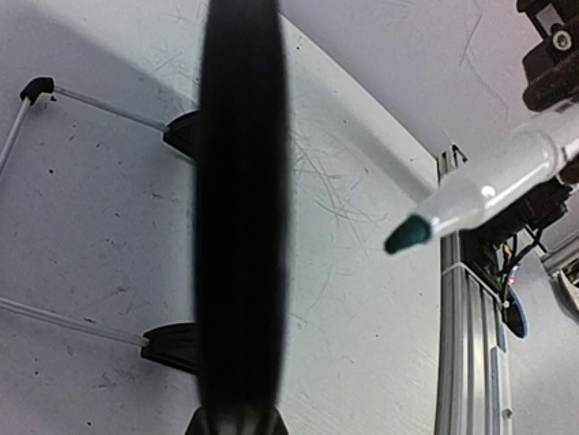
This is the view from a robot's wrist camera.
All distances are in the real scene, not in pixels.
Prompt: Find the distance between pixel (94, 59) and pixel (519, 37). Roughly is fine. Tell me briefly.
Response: About 61 cm.

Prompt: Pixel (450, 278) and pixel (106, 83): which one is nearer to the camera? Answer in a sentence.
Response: I'd say pixel (106, 83).

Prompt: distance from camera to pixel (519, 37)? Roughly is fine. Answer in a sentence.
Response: It's about 63 cm away.

